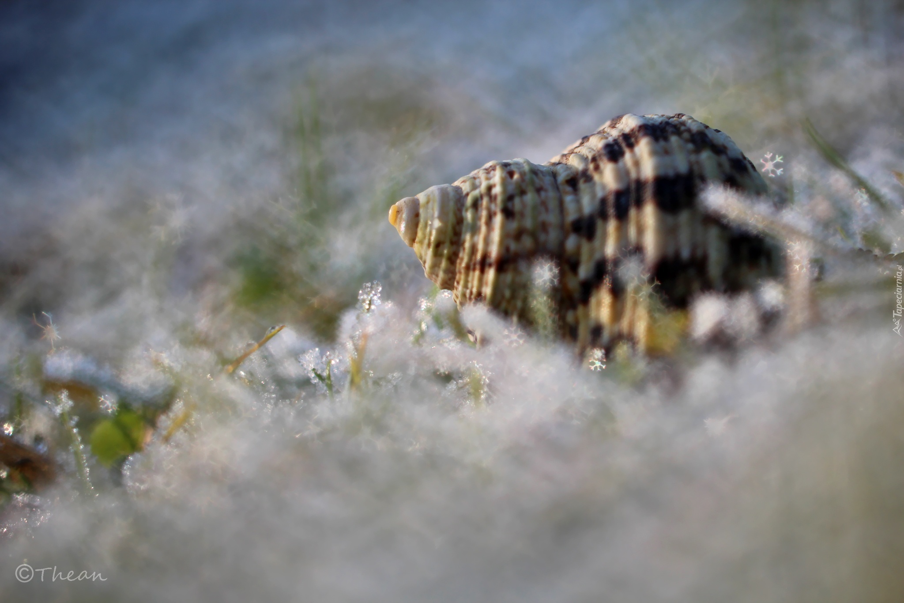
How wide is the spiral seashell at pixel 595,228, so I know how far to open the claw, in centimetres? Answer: Around 2.5 cm.
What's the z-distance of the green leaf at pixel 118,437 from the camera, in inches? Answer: Around 2.9 in.
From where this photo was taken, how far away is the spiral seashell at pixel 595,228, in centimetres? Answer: Around 7.9 cm.
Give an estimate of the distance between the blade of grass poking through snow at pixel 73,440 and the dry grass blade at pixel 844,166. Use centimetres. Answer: Around 9.3 cm.
